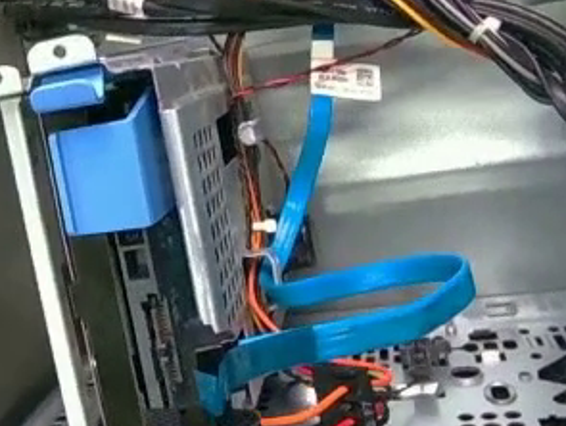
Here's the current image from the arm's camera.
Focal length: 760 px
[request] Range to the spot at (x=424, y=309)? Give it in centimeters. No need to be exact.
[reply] The spot at (x=424, y=309) sits about 20 centimeters away.
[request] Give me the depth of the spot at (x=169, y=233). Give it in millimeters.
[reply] About 193 millimeters from the camera.
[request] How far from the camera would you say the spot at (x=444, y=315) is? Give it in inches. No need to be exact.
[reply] Roughly 8 inches.
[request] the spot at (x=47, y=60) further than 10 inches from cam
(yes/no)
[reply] No
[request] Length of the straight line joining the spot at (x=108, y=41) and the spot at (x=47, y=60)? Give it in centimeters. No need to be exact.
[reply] Best guess: 15 centimeters.
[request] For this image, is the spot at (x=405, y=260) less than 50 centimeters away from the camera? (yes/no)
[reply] Yes
